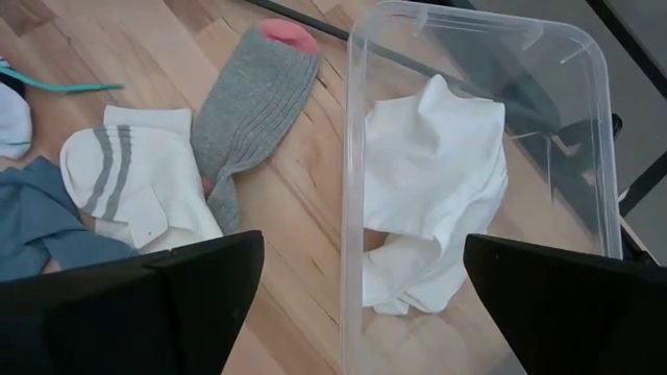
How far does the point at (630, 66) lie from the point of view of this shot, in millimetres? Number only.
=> 1451
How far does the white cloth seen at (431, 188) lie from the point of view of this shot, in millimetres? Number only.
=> 275
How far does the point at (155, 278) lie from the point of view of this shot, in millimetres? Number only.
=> 61
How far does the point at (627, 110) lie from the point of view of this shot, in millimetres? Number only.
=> 1422
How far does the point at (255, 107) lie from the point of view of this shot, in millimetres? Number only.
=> 342
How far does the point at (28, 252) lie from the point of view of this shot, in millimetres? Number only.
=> 295
